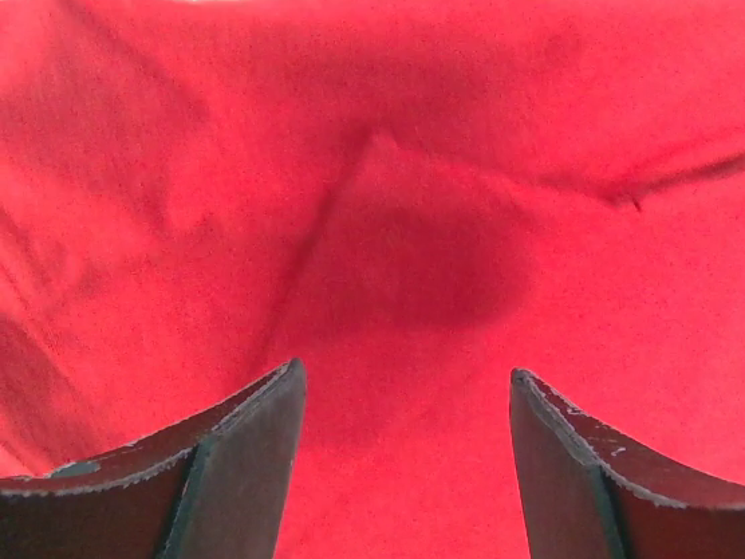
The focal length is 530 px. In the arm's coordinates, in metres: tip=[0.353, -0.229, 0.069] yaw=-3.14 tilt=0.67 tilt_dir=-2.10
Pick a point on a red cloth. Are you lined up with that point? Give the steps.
Red cloth: pixel (379, 188)
Where the gripper would land if it went straight down: (364, 328)
Offset right in the picture ≈ 0.006 m
Offset up in the picture ≈ 0.050 m
Picture right, in the arm's axes = (cos(yaw), sin(yaw)) = (cos(-3.14), sin(-3.14)) = (-1.000, -0.002)
Picture up, in the arm's axes = (-sin(yaw), cos(yaw)) = (0.002, -1.000)
Move = offset right × picture right + offset up × picture up = 0.006 × (-1.000, -0.002) + 0.050 × (0.002, -1.000) = (-0.006, -0.050) m
Goal = tip + move = (0.353, -0.229) + (-0.006, -0.050) = (0.347, -0.279) m
Length of the move = √((-0.006)² + (-0.050)²) = 0.050 m
Lined up (within 0.02 m)? 0.050 ≥ 0.02, so no
